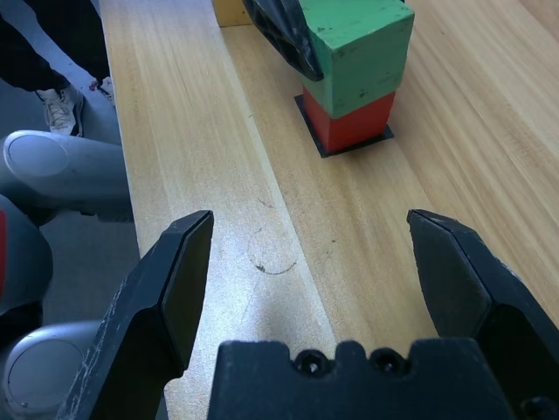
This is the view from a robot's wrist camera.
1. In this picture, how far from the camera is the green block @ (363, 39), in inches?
5.8
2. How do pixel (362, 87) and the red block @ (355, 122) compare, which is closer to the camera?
pixel (362, 87)
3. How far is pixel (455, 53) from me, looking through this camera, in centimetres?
23.6
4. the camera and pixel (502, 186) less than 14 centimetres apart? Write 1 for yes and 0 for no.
0
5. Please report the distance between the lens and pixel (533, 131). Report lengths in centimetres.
20.6
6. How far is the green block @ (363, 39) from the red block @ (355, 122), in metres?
0.056
